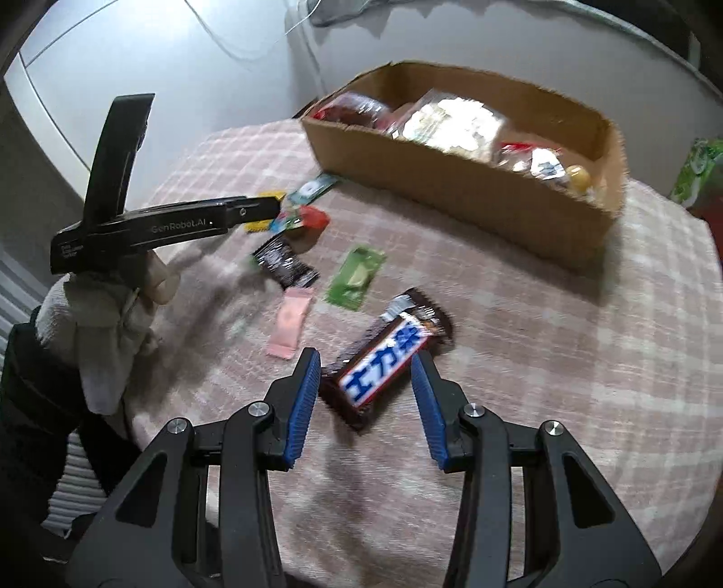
Quick one: the pink sachet at (x=297, y=299) or the plaid cloth at (x=541, y=319), which is farther out from the camera?
the pink sachet
What's the physical length of the green candy packet at (x=350, y=284)?
47 millimeters
depth of the cardboard box at (x=563, y=227)
132 millimeters
What's the depth to the green candy packet at (x=350, y=284)?
185 millimeters
